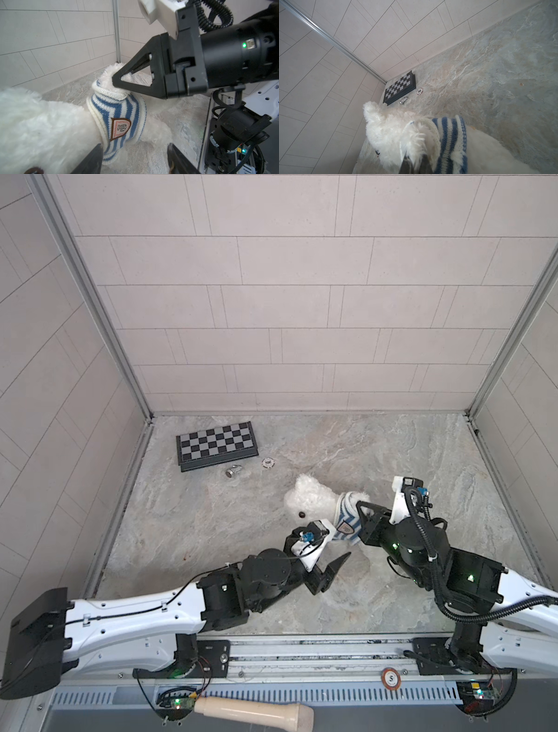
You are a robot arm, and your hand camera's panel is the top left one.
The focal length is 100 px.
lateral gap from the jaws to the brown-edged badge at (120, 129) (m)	left: 0.019
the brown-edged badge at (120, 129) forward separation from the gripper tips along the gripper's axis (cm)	4.3
